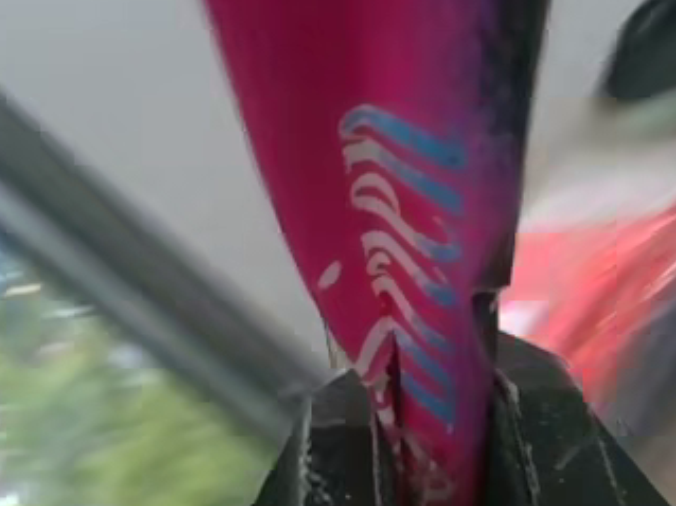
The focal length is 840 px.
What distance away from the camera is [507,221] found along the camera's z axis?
0.060 meters

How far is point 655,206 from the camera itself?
432 millimetres

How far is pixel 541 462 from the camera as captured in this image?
0.064 meters

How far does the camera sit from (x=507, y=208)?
5.9cm

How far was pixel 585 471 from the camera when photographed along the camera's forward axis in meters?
0.064

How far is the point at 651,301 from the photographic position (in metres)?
0.375

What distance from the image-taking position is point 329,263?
6.1 cm

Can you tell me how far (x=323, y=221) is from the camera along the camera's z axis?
0.059 metres
